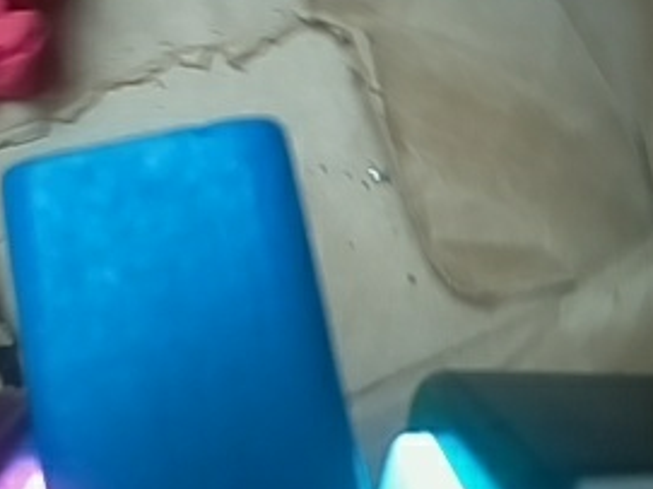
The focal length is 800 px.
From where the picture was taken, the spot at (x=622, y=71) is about 8 inches away.
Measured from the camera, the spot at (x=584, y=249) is 8 inches away.
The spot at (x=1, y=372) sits 7 inches from the camera.
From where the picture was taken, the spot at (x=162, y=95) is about 8 inches away.
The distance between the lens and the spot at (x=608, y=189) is 8 inches.
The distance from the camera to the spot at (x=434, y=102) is 8 inches.
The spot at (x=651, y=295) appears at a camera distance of 8 inches.
